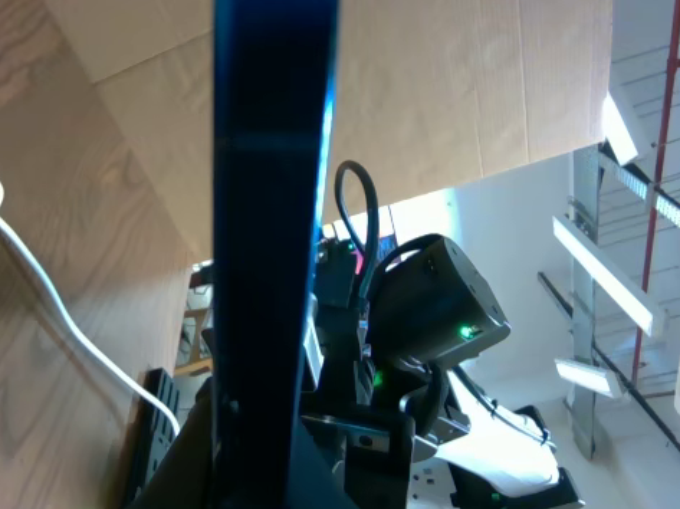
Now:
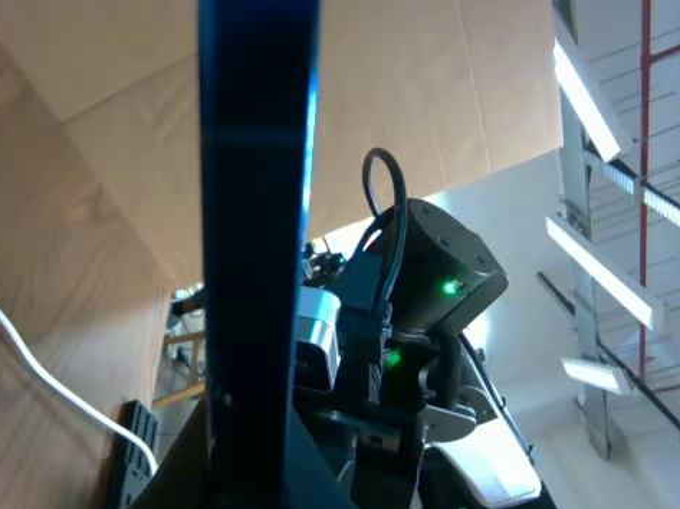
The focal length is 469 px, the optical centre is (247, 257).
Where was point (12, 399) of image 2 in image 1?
[48, 357]
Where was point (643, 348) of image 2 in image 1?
[638, 353]
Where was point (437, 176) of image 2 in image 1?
[473, 164]
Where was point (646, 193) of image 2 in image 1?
[658, 199]
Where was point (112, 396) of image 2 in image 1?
[139, 362]
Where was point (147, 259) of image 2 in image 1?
[171, 229]
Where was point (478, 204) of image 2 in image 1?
[486, 200]
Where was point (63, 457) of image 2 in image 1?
[94, 419]
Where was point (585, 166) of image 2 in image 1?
[599, 168]
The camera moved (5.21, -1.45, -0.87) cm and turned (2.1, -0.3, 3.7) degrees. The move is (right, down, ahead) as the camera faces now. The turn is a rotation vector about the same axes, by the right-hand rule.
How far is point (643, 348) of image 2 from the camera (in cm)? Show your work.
Same point in image 1: (638, 353)
Lens distortion: small
Corrected for the turn = (638, 353) rotated by (-2.1, 0.3, -3.7) degrees = (651, 346)
Parallax in x = 651 - 643 = 8 px, too small to triangulate
Estimated depth ~ 392.6 cm
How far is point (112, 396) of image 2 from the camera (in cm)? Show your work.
Same point in image 1: (139, 362)
Lens distortion: small
Corrected for the turn = (139, 362) rotated by (-2.1, 0.3, -3.7) degrees = (148, 387)
Parallax in x = 148 - 112 = 36 px
Pixels from centre = 148 - 247 = -99 px
Depth = (focal length * move right - pixels from centre * move ahead) / parallax = (469 * 5.21 - (-99) * (-0.87)) / 36 = (2443.49 - 86.13) / 36 = 2357.36 / 36 = 65.5 cm
